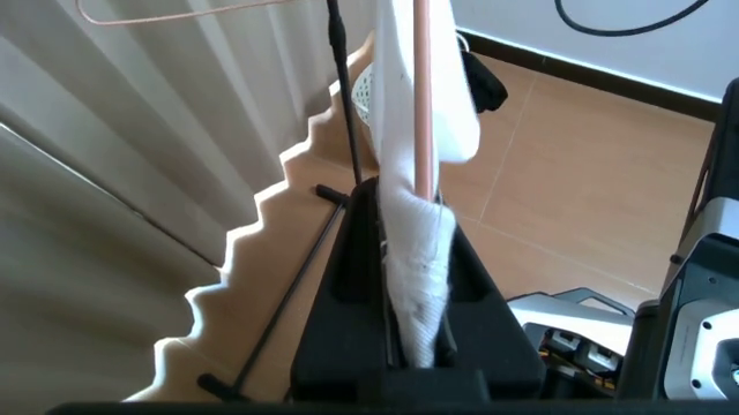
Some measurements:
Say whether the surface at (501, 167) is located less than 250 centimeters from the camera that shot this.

yes

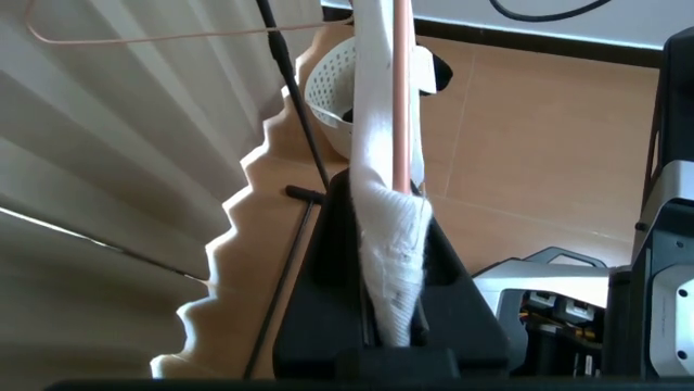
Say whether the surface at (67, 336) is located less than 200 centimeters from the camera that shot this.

yes

